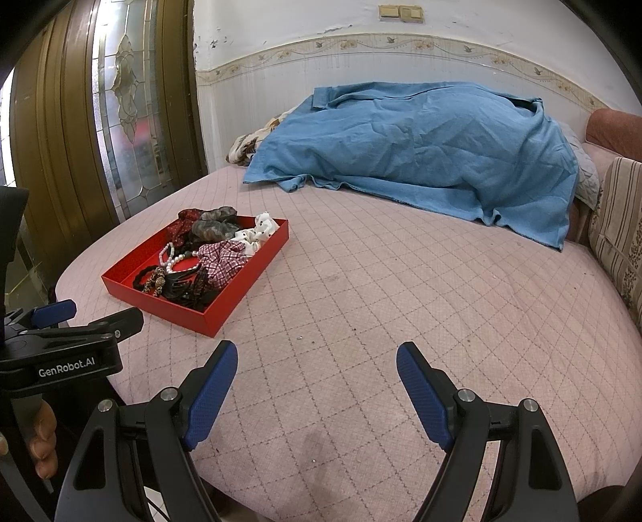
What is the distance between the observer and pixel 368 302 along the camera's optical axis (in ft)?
0.960

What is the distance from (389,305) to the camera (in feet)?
0.939

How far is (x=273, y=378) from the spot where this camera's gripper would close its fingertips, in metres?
0.106

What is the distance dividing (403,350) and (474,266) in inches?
13.12

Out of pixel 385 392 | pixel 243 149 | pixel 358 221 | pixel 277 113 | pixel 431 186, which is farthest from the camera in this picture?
pixel 277 113

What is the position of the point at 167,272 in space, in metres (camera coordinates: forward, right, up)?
(0.330, -0.230, 0.006)

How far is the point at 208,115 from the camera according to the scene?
1051mm

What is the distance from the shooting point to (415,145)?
52.0 centimetres

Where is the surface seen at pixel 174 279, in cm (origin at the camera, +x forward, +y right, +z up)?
(28.0, -18.4, -0.4)

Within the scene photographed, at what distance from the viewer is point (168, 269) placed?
0.333 m

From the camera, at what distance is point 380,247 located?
1.298 ft

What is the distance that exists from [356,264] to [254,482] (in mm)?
304

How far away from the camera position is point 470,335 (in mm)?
239

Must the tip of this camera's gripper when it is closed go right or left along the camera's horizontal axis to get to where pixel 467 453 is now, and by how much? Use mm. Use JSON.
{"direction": "right", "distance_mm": 39}

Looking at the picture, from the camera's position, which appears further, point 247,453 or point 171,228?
point 171,228

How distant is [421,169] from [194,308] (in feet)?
1.918

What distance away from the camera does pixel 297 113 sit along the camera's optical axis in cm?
78.5

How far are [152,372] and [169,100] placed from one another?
50.47 inches

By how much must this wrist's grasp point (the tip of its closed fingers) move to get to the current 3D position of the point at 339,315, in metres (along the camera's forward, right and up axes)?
(0.146, 0.024, -0.008)

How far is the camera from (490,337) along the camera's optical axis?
233 mm

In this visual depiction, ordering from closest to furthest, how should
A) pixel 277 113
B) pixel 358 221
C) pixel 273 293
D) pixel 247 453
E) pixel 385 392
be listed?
pixel 247 453, pixel 385 392, pixel 273 293, pixel 358 221, pixel 277 113

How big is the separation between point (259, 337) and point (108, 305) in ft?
0.890

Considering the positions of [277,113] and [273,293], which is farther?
[277,113]

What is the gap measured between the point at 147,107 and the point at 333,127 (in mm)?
909

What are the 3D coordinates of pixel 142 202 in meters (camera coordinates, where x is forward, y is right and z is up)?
(0.918, -0.834, 0.351)

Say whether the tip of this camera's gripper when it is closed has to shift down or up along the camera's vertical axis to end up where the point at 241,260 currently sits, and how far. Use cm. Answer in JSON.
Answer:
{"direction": "up", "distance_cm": 5.6}
